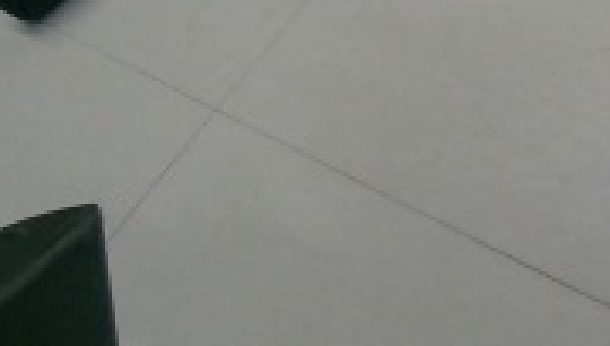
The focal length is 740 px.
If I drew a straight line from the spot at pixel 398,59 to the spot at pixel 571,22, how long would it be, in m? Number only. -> 0.049
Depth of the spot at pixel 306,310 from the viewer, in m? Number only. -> 0.167
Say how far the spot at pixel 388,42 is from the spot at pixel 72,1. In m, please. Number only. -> 0.094
